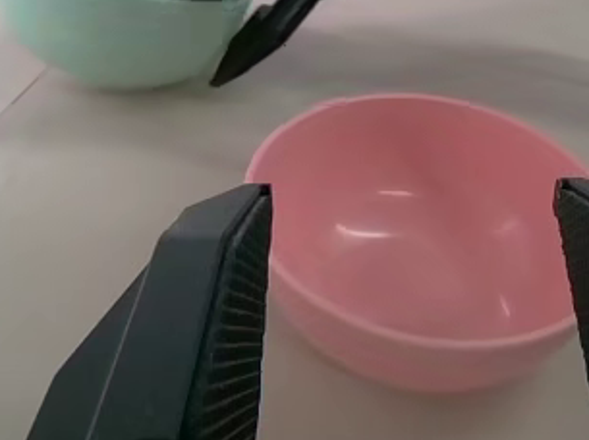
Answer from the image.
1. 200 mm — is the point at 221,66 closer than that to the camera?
no
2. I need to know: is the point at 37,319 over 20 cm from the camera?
yes
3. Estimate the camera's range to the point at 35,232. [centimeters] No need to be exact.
I'd say 34 cm.
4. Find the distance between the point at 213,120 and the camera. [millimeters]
It's roughly 405 mm from the lens.
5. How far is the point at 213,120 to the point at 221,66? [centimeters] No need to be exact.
Roughly 3 cm in a straight line.
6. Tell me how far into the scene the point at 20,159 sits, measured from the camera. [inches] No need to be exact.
The camera is 15 in from the point at 20,159.
